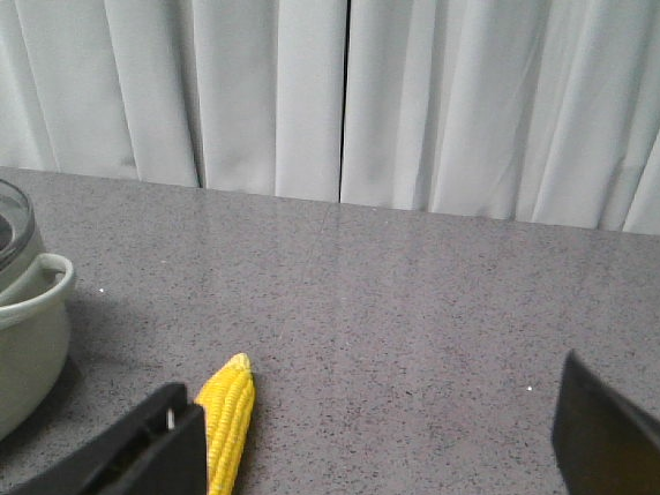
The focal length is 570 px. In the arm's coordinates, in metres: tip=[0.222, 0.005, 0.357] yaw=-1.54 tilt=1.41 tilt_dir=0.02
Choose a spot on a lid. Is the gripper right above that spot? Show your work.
Lid: at (16, 212)
Going straight down, the gripper lands: below the image
Offset right in the image ≈ -0.254 m
Offset up in the image ≈ 0.293 m
Image right, in the arm's axes = (cos(yaw), sin(yaw)) = (cos(-1.54), sin(-1.54)) = (0.031, -1.000)
Image up, in the arm's axes = (-sin(yaw), cos(yaw)) = (1.000, 0.031)
Move = offset right × image right + offset up × image up = -0.254 × (0.031, -1.000) + 0.293 × (1.000, 0.031) = (0.285, 0.263) m
Goal = tip + move = (0.222, 0.005) + (0.285, 0.263) = (0.507, 0.268) m
Distance to move = √(0.285² + 0.263²) = 0.388 m
Lined up (within 0.02 m)? 0.388 ≥ 0.02, so no
